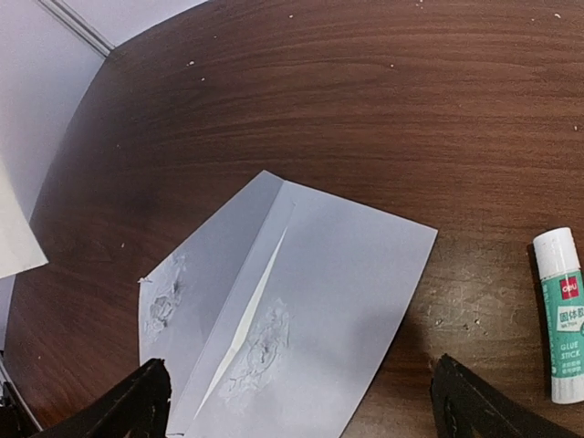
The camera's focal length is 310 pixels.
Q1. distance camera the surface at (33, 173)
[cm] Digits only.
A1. 45.2

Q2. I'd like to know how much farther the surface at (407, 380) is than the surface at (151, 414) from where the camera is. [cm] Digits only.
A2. 6.8

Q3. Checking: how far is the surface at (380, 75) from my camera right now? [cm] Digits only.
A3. 22.2

